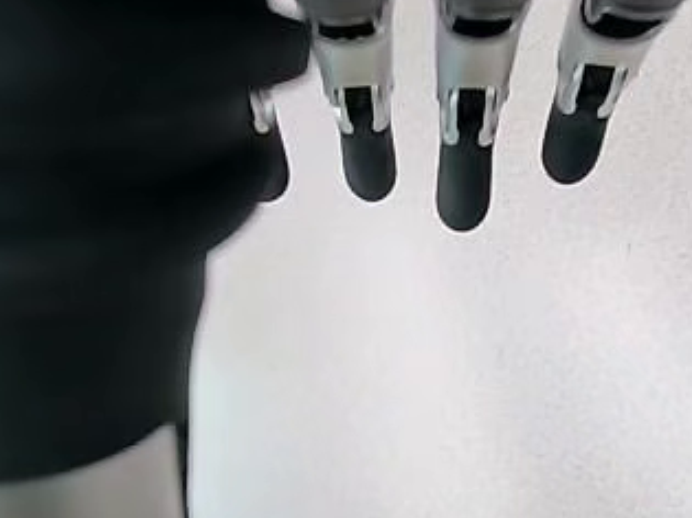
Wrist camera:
* **depth to the surface at (321, 446):** 106.7 cm
* **which farther the surface at (185, 268) vs the surface at (515, 431):** the surface at (515, 431)
* **shallower of the surface at (598, 455) and the surface at (71, 442):** the surface at (71, 442)
